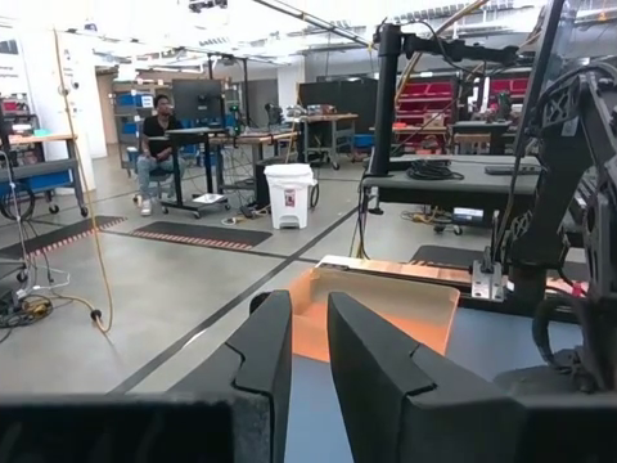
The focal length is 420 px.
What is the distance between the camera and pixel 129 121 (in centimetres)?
594.4

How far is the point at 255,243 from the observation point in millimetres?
3712

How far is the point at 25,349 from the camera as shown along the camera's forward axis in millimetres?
2141

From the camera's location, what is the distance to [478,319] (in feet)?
2.325

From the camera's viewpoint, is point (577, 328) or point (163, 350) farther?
point (163, 350)

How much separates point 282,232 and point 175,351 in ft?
6.751

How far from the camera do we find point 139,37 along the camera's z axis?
5.356m

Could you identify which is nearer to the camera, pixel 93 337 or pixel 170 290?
pixel 93 337

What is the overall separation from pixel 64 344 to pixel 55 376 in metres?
0.298

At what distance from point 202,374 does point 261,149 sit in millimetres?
5095

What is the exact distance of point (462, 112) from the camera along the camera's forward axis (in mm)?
4661

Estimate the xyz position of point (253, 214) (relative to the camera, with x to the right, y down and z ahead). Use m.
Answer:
(-0.605, -0.189, 4.530)

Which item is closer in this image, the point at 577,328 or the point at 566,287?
the point at 577,328

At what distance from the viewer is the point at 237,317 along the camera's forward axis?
8.111ft

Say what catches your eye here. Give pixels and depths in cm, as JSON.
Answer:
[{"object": "person", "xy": [157, 130], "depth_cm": 436.8}, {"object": "concrete floor", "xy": [115, 278], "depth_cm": 304.9}]

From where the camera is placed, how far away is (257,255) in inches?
135.44

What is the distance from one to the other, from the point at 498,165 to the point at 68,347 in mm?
2230

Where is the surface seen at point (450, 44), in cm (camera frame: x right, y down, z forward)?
(37.8, -50.2, 115.2)
